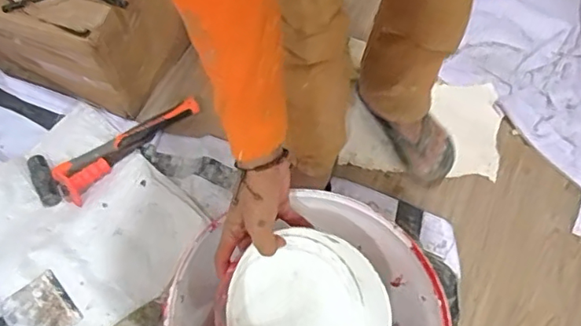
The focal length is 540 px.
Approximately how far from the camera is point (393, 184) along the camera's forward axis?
3.558 ft

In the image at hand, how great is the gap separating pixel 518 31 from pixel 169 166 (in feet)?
2.71

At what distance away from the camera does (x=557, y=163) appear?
44.50 inches

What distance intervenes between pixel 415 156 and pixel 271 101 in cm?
59.1

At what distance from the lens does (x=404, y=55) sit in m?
0.82

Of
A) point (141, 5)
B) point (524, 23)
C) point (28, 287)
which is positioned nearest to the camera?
point (28, 287)

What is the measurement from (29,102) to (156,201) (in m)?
0.36

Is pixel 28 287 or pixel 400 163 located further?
pixel 400 163

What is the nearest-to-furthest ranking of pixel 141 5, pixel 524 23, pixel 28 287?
pixel 28 287, pixel 141 5, pixel 524 23

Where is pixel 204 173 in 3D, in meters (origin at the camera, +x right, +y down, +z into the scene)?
(-0.167, 0.020, 1.043)

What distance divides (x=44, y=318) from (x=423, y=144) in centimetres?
74.6

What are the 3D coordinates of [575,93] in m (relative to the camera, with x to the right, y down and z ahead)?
(0.582, -0.143, 1.203)

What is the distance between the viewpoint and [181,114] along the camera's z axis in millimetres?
1089

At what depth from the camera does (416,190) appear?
1.09 m

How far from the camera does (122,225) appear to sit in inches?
38.83

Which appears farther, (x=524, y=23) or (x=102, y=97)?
(x=524, y=23)

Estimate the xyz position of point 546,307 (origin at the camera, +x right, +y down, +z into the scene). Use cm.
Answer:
(43.1, 24.7, 98.4)

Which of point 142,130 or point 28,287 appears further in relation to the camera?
point 142,130

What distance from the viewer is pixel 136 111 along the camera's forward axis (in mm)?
1126

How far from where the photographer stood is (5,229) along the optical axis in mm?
943

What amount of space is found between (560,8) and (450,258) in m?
0.68

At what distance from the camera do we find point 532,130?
45.65 inches

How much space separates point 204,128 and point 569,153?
28.50 inches
